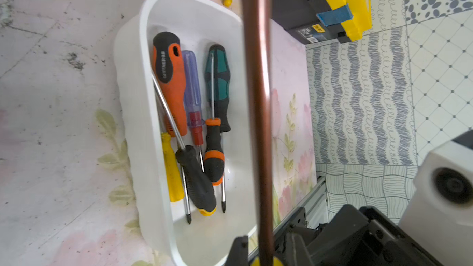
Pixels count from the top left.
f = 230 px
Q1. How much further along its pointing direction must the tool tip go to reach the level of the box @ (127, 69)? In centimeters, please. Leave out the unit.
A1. 12.7

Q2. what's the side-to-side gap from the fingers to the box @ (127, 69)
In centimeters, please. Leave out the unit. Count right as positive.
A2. -11.5

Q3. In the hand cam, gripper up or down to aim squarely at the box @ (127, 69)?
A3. up

